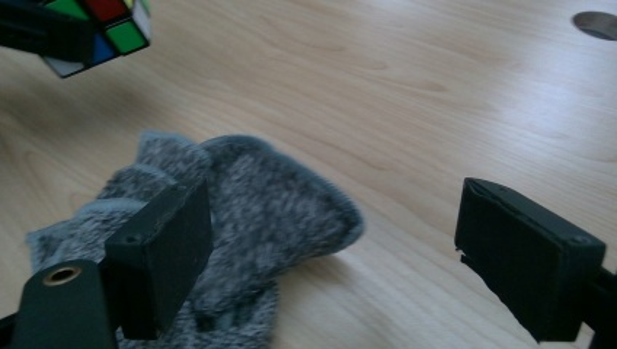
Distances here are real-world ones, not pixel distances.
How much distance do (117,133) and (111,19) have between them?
3.17 inches

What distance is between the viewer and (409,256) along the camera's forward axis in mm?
168

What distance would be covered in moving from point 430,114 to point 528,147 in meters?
0.067

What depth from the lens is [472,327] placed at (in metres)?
0.147

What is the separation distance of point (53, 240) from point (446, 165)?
0.210 metres

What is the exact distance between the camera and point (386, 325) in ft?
0.490

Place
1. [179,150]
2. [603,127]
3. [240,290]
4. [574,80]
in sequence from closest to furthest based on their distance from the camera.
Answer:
[240,290]
[179,150]
[603,127]
[574,80]

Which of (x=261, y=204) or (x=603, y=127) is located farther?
(x=603, y=127)

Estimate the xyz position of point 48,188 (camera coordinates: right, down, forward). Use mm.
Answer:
(-166, 9, 201)

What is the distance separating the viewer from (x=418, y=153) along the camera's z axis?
20.7 centimetres

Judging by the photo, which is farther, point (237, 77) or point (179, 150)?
point (237, 77)

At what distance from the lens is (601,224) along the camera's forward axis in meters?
0.175

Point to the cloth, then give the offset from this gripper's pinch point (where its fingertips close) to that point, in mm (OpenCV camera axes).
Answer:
(269, 211), offset (-27, 12, 41)

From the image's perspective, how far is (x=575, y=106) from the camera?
0.748ft

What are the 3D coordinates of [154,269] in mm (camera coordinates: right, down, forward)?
(-31, 20, 65)

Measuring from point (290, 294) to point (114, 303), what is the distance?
0.106 metres

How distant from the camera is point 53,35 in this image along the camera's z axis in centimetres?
16.0

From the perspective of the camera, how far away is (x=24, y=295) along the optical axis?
54 mm
